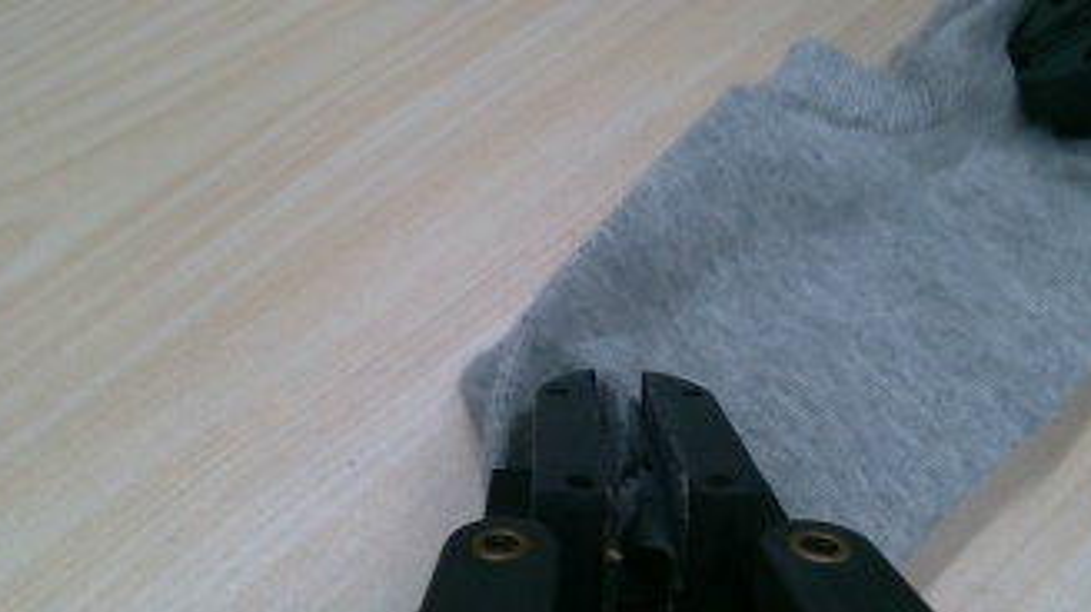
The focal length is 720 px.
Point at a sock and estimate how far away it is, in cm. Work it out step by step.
Pixel: (886, 301)
Opposite edges: (675, 144), (1006, 458)
Size in pixels = sqrt((1006 - 675)**2 + (458 - 144)**2) = 456 px
Physical size ~ 8.2 cm
Distance = focal length * physical size / size in pixels = 720 * 8.2 / 456 = 12.9 cm
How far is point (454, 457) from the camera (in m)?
0.129
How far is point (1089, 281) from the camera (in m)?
0.126
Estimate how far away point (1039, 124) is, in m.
0.156
